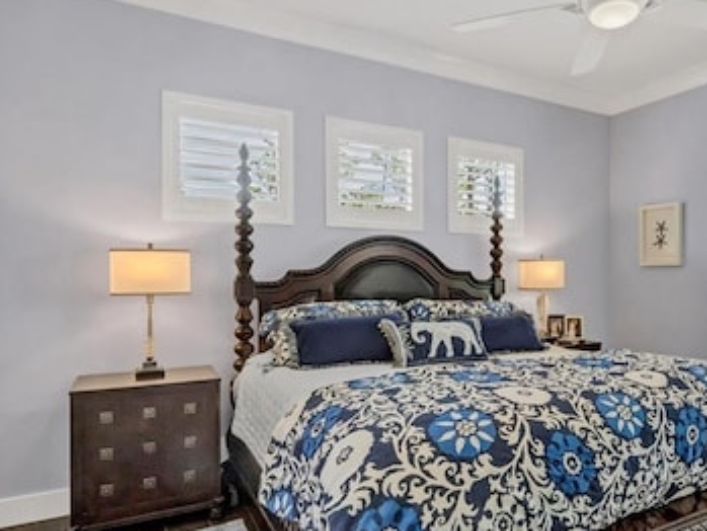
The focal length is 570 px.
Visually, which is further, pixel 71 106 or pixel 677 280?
pixel 677 280

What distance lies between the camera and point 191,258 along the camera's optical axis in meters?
3.69

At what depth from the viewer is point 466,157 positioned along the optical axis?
4504 mm

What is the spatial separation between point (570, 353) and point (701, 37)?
2.50 m

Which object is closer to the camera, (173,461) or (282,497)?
(282,497)

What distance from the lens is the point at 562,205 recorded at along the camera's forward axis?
4.87m

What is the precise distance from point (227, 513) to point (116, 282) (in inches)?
53.5

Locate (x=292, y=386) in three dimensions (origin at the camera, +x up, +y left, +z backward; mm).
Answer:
(-543, 251, -2646)

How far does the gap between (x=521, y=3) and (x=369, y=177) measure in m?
1.53

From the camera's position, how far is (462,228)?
176 inches

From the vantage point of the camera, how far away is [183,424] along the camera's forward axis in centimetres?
311

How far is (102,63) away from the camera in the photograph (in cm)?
357

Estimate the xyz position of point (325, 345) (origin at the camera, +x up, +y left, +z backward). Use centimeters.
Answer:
(-43, 13, -310)

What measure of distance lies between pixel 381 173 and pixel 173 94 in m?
1.40

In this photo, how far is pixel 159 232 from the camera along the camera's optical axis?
3.64m

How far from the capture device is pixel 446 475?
5.05 feet

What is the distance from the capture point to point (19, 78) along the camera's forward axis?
3427mm

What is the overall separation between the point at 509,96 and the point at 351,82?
4.71ft

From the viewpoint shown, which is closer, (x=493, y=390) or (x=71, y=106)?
(x=493, y=390)

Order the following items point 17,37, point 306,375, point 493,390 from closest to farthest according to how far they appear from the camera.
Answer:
point 493,390
point 306,375
point 17,37

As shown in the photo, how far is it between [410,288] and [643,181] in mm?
2451

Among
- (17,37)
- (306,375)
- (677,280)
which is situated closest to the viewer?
(306,375)

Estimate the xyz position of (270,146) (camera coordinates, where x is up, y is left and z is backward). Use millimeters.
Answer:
(768, 504, -3903)
